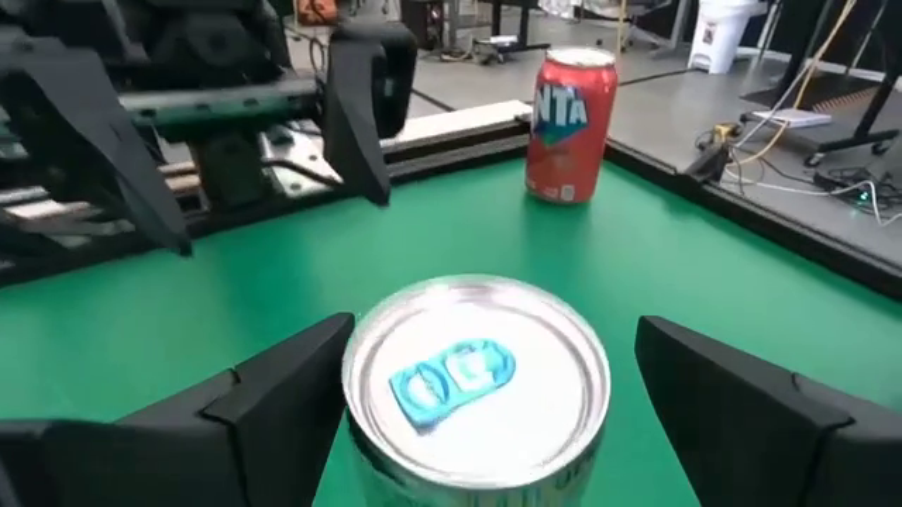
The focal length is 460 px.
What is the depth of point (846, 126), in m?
2.60
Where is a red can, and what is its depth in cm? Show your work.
Pixel: (578, 75)
Opposite edges: (554, 200), (583, 48)
Size in the image = sqrt((583 - 554)^2 + (200 - 48)^2) = 155 px
Actual size ≈ 12.7 cm
Depth = focal length * actual size / size in the image = 460 * 12.7 / 155 = 37.7 cm
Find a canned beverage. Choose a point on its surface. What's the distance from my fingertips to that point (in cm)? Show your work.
Where the fingertips would meet: pixel (501, 332), depth ≈ 10.9 cm
Canned beverage: pixel (477, 373), depth ≈ 8.6 cm
Forward = object depth - fingertip depth = 8.6 - 10.9 = -2.3 cm
Right of the fingertips ≈ -0.7 cm
Down from the fingertips ≈ 0.4 cm
Distance = sqrt(forward^2 + right^2 + down^2) = sqrt((-2.3)^2 + (-0.7)^2 + 0.4^2) = 2.4 cm
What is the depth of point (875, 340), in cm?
28.3
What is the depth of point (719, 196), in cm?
40.6
